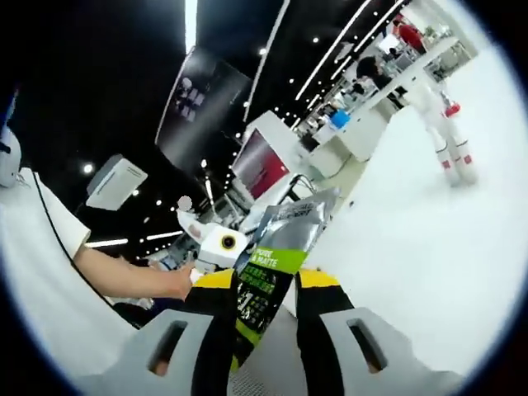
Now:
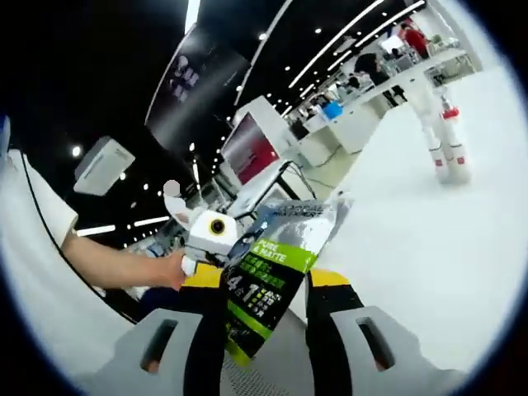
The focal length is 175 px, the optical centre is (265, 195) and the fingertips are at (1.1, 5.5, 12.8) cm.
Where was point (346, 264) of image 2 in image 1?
[354, 274]
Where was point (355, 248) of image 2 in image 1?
[363, 258]
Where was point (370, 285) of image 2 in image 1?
[374, 294]
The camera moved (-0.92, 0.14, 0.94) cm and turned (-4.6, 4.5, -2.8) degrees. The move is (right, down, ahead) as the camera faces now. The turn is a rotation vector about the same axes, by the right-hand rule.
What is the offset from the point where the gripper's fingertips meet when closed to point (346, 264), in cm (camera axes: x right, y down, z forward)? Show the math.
Match in image 1: (354, 274)
Lens distortion: too large to triangulate
Depth by eye ≈ 28.8 cm
Right of the camera ≈ 15.5 cm
Down from the camera ≈ 13.2 cm
Offset = (right, down, depth) - fingertips = (15.5, 13.2, 28.8) - (1.1, 5.5, 12.8) = (14.4, 7.7, 16.0) cm
Would the fingertips close on that exact spot? no
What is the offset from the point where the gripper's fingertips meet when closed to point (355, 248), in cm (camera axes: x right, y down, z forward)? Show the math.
Match in image 1: (363, 258)
Lens distortion: too large to triangulate
Depth by eye ≈ 30.2 cm
Right of the camera ≈ 17.9 cm
Down from the camera ≈ 10.6 cm
Offset = (right, down, depth) - fingertips = (17.9, 10.6, 30.2) - (1.1, 5.5, 12.8) = (16.8, 5.1, 17.4) cm
Would the fingertips close on that exact spot? no
